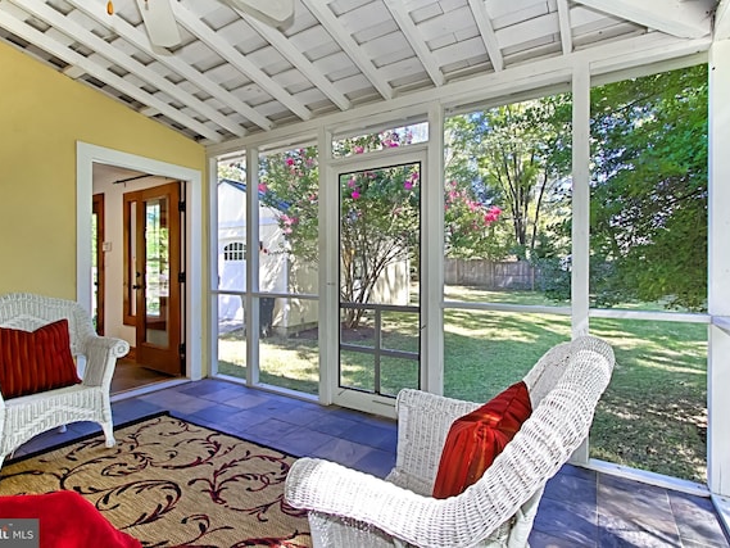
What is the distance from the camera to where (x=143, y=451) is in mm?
2719

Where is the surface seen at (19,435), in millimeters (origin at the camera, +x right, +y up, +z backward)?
(-1947, -912, -2327)

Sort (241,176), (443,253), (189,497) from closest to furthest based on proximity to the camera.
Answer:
(189,497) < (443,253) < (241,176)

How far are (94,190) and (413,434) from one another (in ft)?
18.9

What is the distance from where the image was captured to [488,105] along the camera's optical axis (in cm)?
300

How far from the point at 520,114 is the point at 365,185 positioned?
1.31 m

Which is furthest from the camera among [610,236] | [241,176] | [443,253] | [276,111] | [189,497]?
[241,176]

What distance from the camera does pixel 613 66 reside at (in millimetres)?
2514

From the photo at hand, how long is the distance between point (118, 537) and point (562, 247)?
267cm

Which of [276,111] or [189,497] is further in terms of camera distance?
[276,111]

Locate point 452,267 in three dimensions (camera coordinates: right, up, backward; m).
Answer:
(0.66, 0.05, -3.15)

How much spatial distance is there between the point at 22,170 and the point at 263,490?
9.83 ft

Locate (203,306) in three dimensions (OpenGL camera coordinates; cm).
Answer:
(-176, -35, -451)

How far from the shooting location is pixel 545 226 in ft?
9.14

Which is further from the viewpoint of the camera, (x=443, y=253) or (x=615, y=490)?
(x=443, y=253)

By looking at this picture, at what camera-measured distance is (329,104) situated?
3.60m

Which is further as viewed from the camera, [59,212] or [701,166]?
[59,212]

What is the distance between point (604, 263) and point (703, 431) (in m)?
1.09

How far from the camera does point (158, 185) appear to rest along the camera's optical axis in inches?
185

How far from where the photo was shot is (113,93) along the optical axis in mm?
3701

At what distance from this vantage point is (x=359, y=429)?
3.14m

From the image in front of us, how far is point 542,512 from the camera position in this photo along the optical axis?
2.11 meters

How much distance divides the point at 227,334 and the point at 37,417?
90.1 inches
